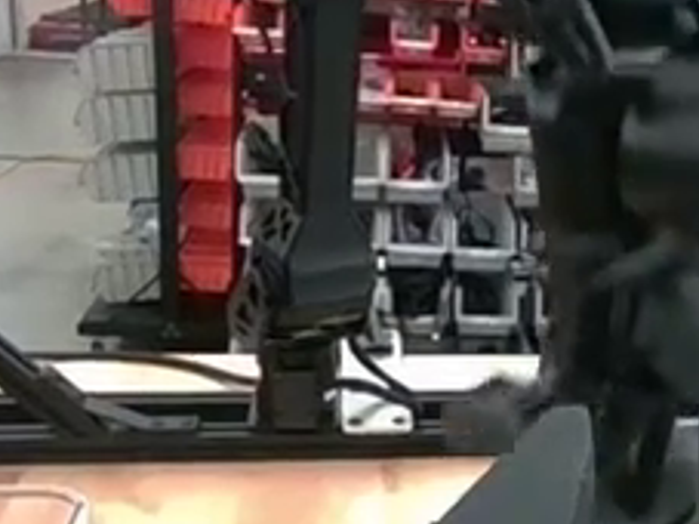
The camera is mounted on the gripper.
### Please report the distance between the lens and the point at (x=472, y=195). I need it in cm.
I'd say 235 centimetres.

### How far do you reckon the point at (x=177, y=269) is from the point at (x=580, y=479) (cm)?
Just about 271 centimetres.

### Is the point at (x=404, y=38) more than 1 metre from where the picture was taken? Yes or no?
yes

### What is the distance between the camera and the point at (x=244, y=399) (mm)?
About 781 millimetres from the camera.

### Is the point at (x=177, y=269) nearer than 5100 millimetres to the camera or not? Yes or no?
yes

